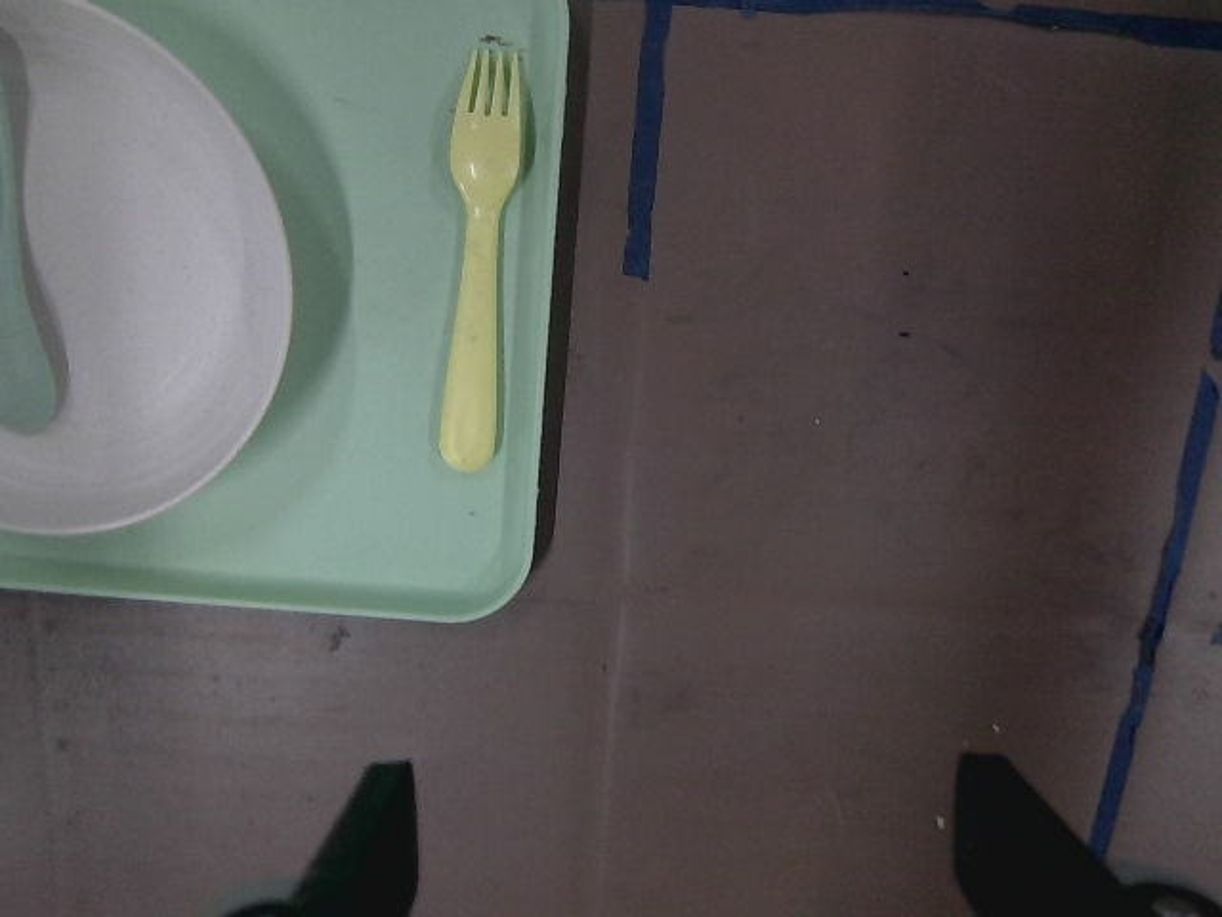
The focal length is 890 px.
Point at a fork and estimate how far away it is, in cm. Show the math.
Pixel: (485, 142)
Edge pixels: (473, 471), (490, 49)
Span in pixels = √((490 - 473)² + (471 - 49)²) = 422 px
True span ≈ 16.4 cm
Depth = focal length · true span / span in pixels = 890 · 16.4 / 422 = 34.6 cm
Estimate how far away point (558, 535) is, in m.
0.39
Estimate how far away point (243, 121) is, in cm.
34.9
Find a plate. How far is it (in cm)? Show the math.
Pixel: (159, 249)
Edge pixels: (146, 37), (146, 518)
Span in pixels = 518 - 37 = 481 px
True span ≈ 18.3 cm
Depth = focal length · true span / span in pixels = 890 · 18.3 / 481 = 33.9 cm
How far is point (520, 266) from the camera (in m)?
0.36
